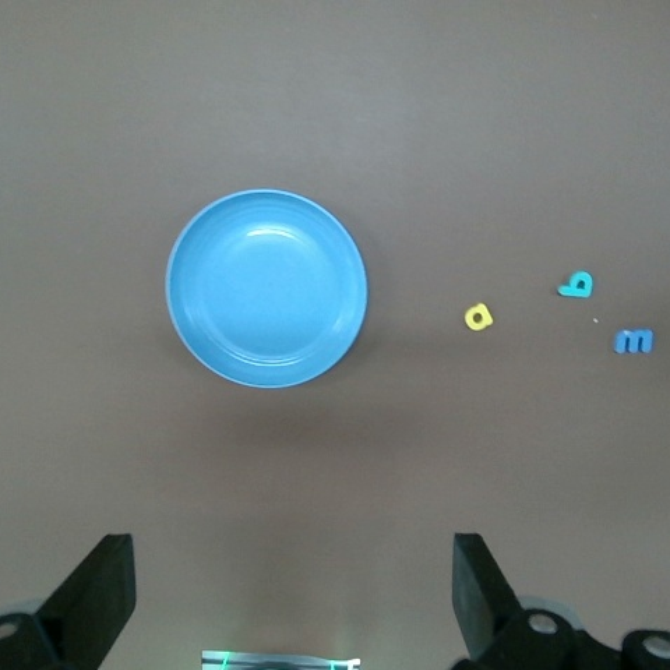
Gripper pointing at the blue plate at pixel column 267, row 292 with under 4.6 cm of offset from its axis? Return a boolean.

false

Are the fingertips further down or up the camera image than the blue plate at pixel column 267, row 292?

down

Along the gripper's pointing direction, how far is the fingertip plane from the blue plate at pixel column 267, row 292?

approx. 39.8 cm

